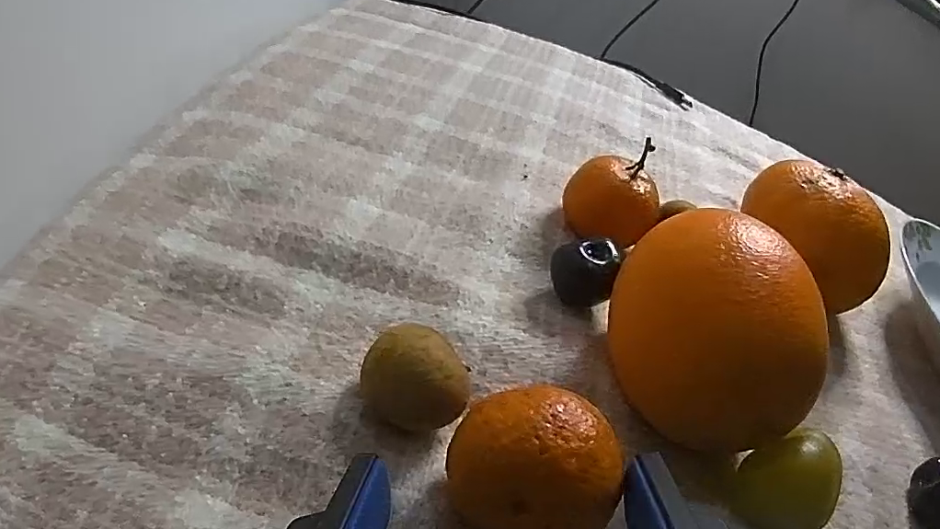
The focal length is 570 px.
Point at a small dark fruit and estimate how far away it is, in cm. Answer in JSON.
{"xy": [582, 270], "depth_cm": 17.7}
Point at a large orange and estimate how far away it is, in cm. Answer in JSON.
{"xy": [720, 345], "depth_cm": 13.2}
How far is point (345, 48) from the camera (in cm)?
28.0
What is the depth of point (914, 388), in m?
0.223
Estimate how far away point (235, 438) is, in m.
0.123
